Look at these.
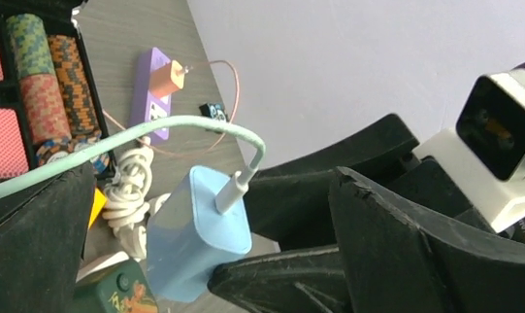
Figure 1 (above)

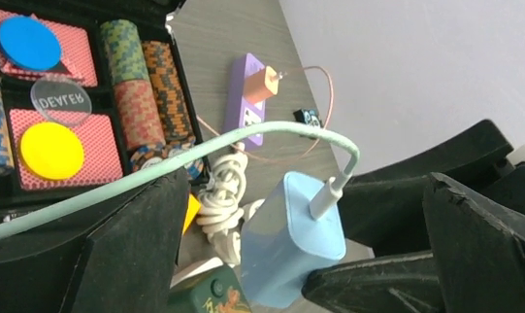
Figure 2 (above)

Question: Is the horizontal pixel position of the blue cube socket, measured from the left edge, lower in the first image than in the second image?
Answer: yes

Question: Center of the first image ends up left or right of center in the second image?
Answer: right

